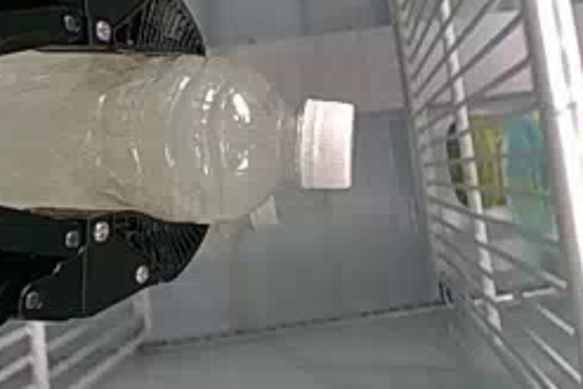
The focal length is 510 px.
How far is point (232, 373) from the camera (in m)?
0.38
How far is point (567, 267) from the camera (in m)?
0.17
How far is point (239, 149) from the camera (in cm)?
15.6
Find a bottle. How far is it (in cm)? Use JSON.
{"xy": [168, 135], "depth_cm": 14.5}
